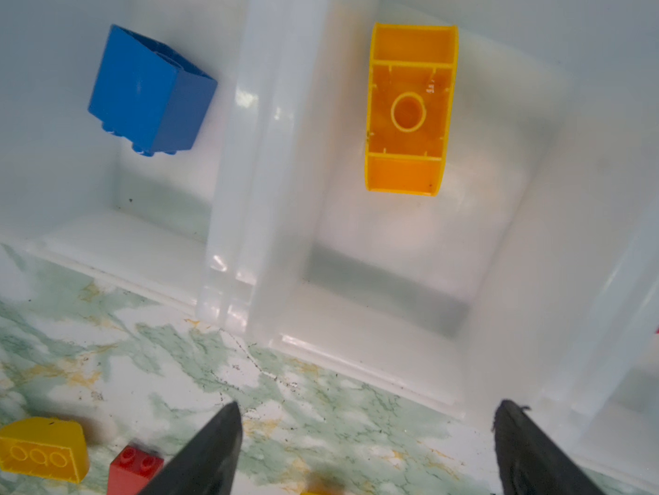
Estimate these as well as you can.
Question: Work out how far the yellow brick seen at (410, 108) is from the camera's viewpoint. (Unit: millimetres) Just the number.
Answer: 115

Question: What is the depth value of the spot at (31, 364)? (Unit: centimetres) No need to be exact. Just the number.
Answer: 27

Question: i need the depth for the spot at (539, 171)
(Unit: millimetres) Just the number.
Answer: 145

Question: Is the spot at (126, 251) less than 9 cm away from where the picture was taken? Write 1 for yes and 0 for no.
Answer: 0

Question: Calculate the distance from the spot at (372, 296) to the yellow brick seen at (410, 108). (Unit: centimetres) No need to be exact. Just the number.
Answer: 10

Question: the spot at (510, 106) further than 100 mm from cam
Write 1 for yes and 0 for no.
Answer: 1

